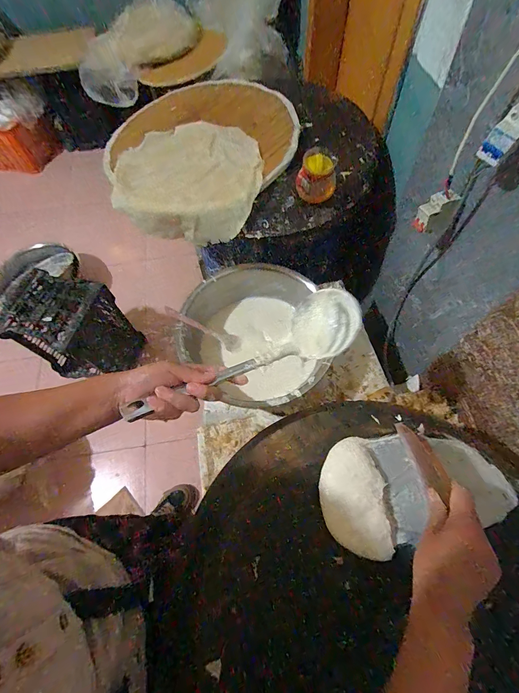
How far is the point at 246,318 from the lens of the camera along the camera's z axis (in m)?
0.897

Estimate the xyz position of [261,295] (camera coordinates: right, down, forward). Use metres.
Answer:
(0.005, -0.147, 0.918)

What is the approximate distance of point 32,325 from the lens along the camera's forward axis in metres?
1.118

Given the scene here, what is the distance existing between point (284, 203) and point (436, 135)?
0.361 metres

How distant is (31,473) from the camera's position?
120.6cm

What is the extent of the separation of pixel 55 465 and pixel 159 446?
0.390 metres

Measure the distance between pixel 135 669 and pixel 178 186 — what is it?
36.40 inches

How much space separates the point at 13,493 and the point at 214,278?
1.110 metres

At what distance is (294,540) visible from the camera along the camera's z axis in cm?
44.9

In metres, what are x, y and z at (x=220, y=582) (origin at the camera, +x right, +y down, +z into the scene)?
(-0.053, 0.323, 0.437)

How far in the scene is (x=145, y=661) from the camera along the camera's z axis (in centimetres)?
38.5

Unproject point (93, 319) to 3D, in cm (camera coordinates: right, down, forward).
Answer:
(-62.9, -10.1, 120.7)

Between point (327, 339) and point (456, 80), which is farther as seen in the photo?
point (456, 80)

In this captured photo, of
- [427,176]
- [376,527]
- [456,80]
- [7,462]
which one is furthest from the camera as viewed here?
[427,176]

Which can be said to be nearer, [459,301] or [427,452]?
[427,452]

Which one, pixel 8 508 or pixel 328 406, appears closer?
pixel 328 406

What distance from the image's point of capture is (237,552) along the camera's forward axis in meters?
0.457

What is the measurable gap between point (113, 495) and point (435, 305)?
4.318ft

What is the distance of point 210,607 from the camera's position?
41.8 cm

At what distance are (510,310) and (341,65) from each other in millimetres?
735

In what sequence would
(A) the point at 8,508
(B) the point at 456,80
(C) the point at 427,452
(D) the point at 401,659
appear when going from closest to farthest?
(D) the point at 401,659 → (C) the point at 427,452 → (B) the point at 456,80 → (A) the point at 8,508

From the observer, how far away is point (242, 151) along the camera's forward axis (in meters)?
0.841

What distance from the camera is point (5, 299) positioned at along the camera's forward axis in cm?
115.7
